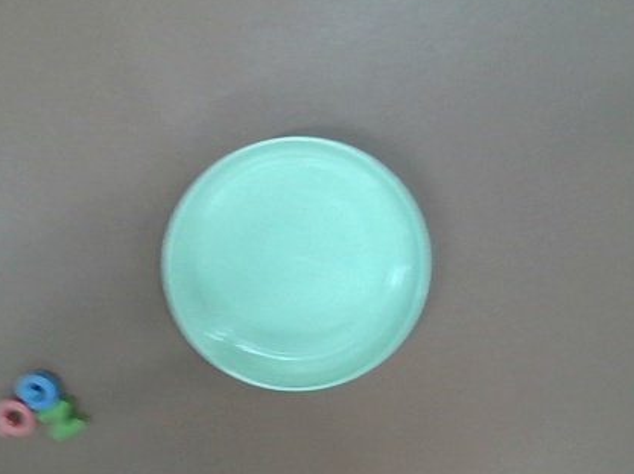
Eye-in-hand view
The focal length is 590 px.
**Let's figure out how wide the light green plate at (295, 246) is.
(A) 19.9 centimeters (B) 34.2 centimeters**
A

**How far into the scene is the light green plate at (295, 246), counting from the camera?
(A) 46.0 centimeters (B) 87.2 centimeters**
A

